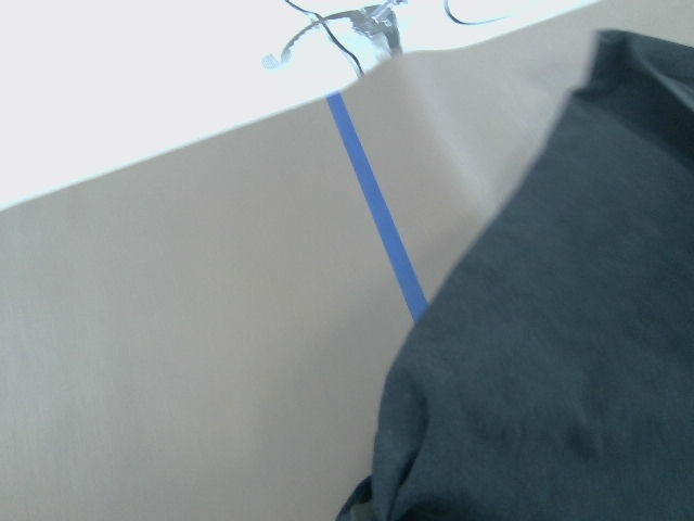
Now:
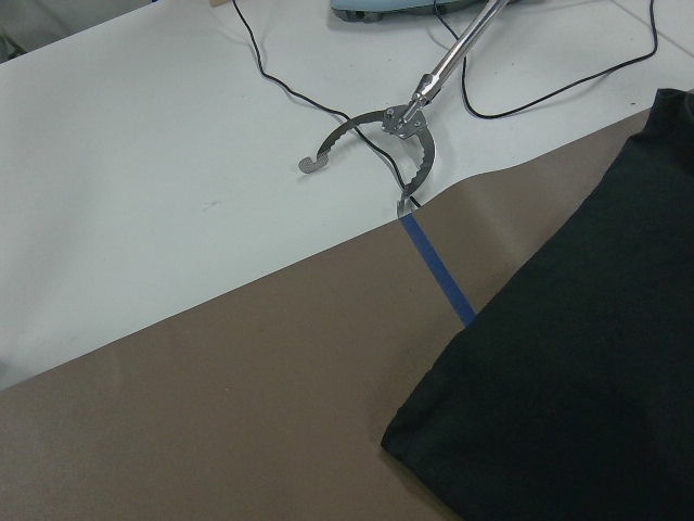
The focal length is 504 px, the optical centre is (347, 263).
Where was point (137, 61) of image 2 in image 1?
out of view
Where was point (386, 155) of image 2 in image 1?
[352, 56]
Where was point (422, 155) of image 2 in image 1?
hidden
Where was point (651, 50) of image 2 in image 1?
out of view
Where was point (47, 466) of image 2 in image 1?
out of view
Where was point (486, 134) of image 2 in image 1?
[461, 39]
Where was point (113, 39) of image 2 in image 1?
out of view
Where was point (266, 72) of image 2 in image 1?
out of view
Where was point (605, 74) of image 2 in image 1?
out of view
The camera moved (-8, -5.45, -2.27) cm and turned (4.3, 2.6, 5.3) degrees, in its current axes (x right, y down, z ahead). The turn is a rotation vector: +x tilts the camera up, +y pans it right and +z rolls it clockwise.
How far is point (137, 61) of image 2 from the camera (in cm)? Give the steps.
Same point in image 1: out of view, so can't triangulate
Depth ≈ 75.5 cm
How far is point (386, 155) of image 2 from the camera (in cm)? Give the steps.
Same point in image 1: (352, 56)
Lens distortion: small
Without the rotation = (352, 56) rotated by (-4.3, -2.6, -5.3) degrees = (312, 100)
Disparity in x = 312 - 386 = -74 px
Pixels from centre = 312 - 347 = -35 px
Depth = (focal length × move right - pixels from centre × move ahead) / disparity = (504 × (-8) - (-35) × (-2.27)) / (-74) = (-4032 - 79.45) / (-74) = -4111.45 / (-74) = 55.6 cm
